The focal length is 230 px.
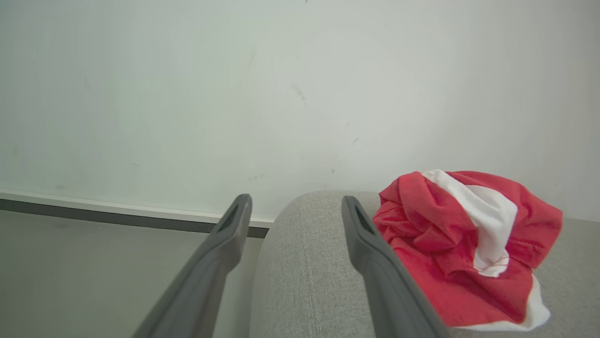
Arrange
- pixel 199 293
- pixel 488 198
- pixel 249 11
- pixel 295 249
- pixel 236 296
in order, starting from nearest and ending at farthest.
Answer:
pixel 199 293
pixel 488 198
pixel 295 249
pixel 249 11
pixel 236 296

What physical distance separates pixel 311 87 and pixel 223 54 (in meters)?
0.181

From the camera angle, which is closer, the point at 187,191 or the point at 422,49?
the point at 422,49

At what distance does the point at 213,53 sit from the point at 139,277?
1.662ft

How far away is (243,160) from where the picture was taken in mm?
554

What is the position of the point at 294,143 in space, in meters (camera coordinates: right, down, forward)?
(-0.013, -0.106, 0.544)

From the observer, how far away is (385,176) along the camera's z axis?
615 millimetres

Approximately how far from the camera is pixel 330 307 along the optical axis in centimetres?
19.7

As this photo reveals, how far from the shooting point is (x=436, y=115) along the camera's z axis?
0.530 meters

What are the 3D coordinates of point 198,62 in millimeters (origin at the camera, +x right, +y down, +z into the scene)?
(-195, -244, 436)

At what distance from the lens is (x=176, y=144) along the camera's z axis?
517 mm

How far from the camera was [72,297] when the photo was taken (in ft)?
1.434

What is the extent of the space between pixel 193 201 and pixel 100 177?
0.222 m

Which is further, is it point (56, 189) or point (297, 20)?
point (56, 189)

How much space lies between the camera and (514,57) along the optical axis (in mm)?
468

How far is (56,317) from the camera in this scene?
400mm

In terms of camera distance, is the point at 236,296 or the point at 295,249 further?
the point at 236,296

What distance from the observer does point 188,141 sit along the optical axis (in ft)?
1.692

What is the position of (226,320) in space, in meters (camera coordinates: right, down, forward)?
(-0.155, 0.281, 0.480)

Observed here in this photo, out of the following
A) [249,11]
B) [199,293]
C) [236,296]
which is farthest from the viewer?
[236,296]

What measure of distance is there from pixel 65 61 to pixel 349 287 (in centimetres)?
62.6

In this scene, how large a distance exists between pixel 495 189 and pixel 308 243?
0.580 ft

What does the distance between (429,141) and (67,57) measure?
792 millimetres
